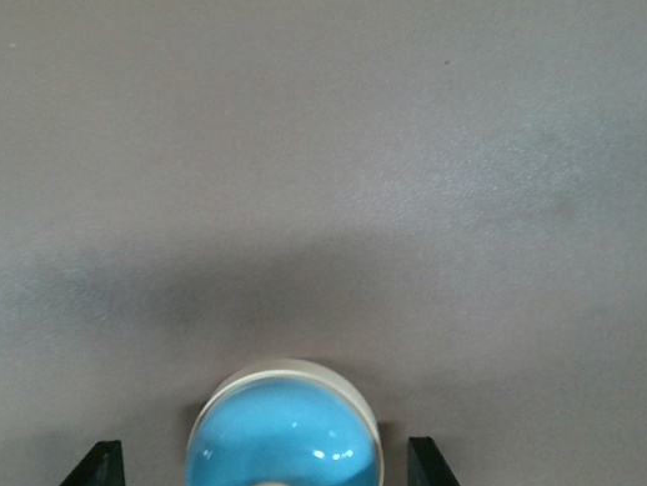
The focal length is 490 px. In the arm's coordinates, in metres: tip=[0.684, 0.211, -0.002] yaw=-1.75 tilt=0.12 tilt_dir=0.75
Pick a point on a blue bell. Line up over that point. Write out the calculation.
Blue bell: at (285, 475)
Going straight down, the gripper lands at: (265, 447)
Error right in the picture ≈ 0.011 m
Error up in the picture ≈ 0.009 m, ignoring height (the point only appears below the landing spot because of the viewpoint)
Picture right, in the arm's axes = (cos(yaw), sin(yaw)) = (cos(-1.75), sin(-1.75)) = (-0.178, -0.984)
Picture up, in the arm's axes = (-sin(yaw), cos(yaw)) = (0.984, -0.178)
Move = error right * picture right + error up * picture up = 0.011 * (-0.178, -0.984) + 0.009 * (0.984, -0.178) = (0.007, -0.012) m
New position = tip + move = (0.684, 0.211) + (0.007, -0.012) = (0.691, 0.199) m
Length of the move = sqrt(0.007^2 + (-0.012)^2) = 0.014 m
Lined up already (within 0.02 m)? 0.014 < 0.02, so yes
